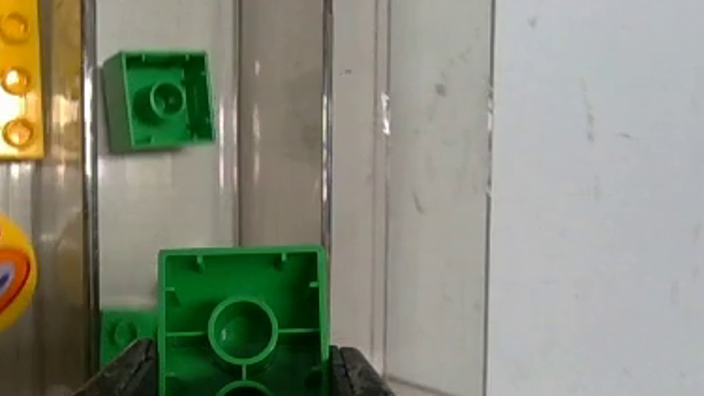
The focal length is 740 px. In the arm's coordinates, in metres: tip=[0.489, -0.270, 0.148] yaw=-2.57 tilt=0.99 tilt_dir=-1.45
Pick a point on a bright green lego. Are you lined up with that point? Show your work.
Bright green lego: at (244, 327)
Going straight down, the gripper lands at: (248, 361)
Gap right in the picture: about -0.004 m
Gap up in the picture: about 0.007 m
Picture right, in the arm's axes = (cos(yaw), sin(yaw)) = (cos(-2.57), sin(-2.57)) = (-0.841, -0.541)
Picture up, in the arm's axes = (-sin(yaw), cos(yaw)) = (0.541, -0.841)
Move = gap right * picture right + gap up * picture up = -0.004 * (-0.841, -0.541) + 0.007 * (0.541, -0.841) = (0.007, -0.004) m
New position = tip + move = (0.489, -0.270) + (0.007, -0.004) = (0.496, -0.274) m
Length of the move = sqrt(0.007^2 + (-0.004)^2) = 0.008 m
Lined up (within 0.02 m)? 0.008 < 0.02, so yes
